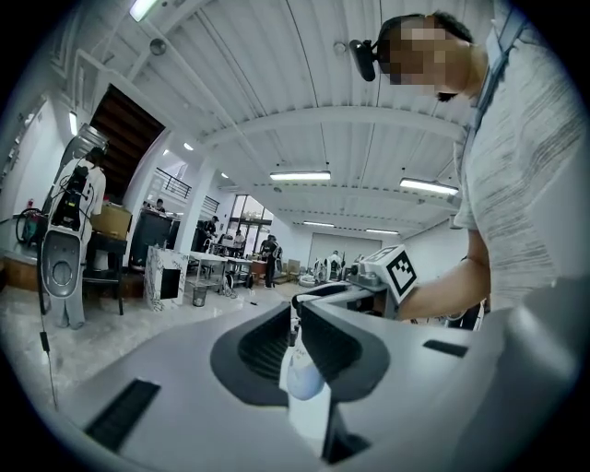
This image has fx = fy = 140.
Determine whether the spot at x=315, y=115 is positioned farther from the camera than the spot at x=259, y=159.

No

Distance of the spot at x=311, y=188 from the lens? Roughly is fine.

3.5 m

The spot at x=182, y=224 from the spot at x=199, y=300, distance? Roughly is fine.

1.4 m

Estimate the camera's range to the spot at x=230, y=203. Roughly is fine.

4.9 m

